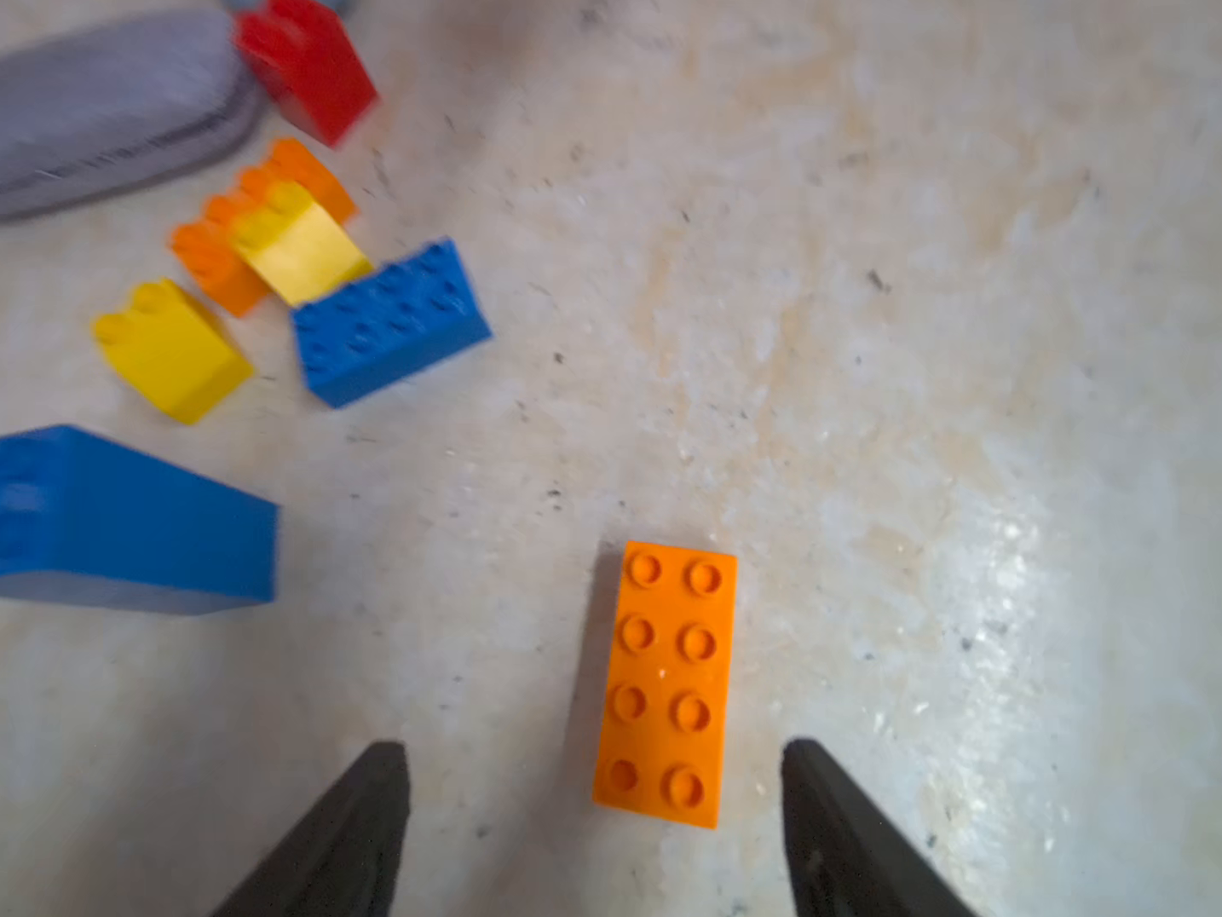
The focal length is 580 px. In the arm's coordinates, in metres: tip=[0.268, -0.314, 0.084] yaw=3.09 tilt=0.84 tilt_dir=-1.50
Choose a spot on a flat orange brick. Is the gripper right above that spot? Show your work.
Flat orange brick: pixel (665, 685)
Spot straight below the gripper: (620, 737)
Offset right in the picture ≈ 0.012 m
Offset up in the picture ≈ 0.012 m
Picture right, in the arm's axes = (cos(yaw), sin(yaw)) = (cos(3.09), sin(3.09)) = (-0.999, 0.052)
Picture up, in the arm's axes = (-sin(yaw), cos(yaw)) = (-0.052, -0.999)
Move = offset right × picture right + offset up × picture up = 0.012 × (-0.999, 0.052) + 0.012 × (-0.052, -0.999) = (-0.013, -0.011) m
Goal = tip + move = (0.268, -0.314) + (-0.013, -0.011) = (0.255, -0.325) m
Length of the move = √((-0.013)² + (-0.011)²) = 0.017 m
Lined up (within 0.02 m)? 0.017 < 0.02, so yes
